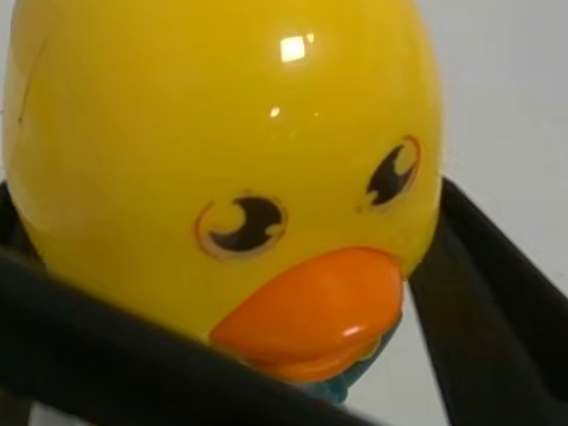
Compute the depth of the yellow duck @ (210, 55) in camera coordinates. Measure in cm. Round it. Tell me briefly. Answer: Looking through the camera, the yellow duck @ (210, 55) is about 7 centimeters away.
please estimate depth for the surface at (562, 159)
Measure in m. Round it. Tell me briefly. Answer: The camera is separated from the surface at (562, 159) by 0.23 meters.
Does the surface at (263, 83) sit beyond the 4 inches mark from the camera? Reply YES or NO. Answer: NO.
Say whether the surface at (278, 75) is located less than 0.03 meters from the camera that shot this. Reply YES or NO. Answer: NO.
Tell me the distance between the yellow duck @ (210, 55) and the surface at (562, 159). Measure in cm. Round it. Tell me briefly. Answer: distance from the yellow duck @ (210, 55) to the surface at (562, 159) is roughly 18 centimeters
